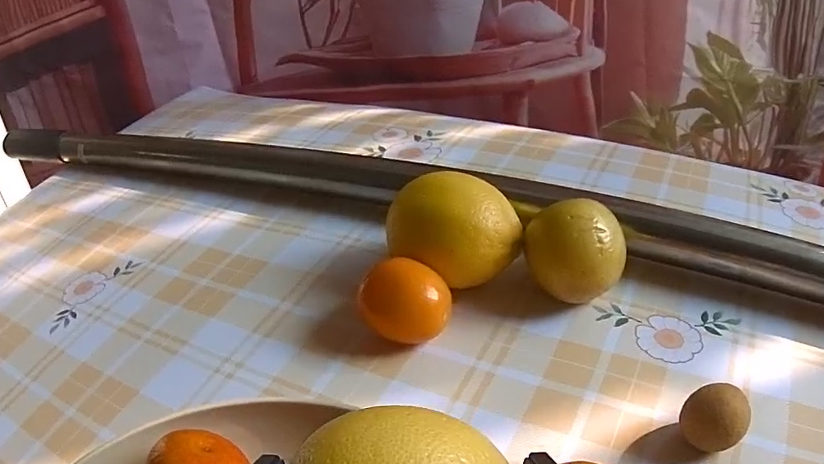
If the tan fruit located at column 576, row 254 were moved halfway toward the metal tube, would it then be left of the metal tube in the camera's view?
Yes

When pixel columns are numbered from the right, which object has the smaller column index, the tan fruit located at column 576, row 254 or the metal tube?
The metal tube

Suppose the image is mirrored top-to-bottom; is the metal tube then positioned lower in it than the brown fruit located at column 713, row 417?
Yes

Were the brown fruit located at column 713, row 417 exchanged with an item placed at the very middle of the picture, in which direction, right or left, would the brown fruit located at column 713, row 417 be carried?
Left

If you cropped rows off the top of the photo one at a time, which of the brown fruit located at column 713, row 417 or the metal tube would disappear first?
The metal tube

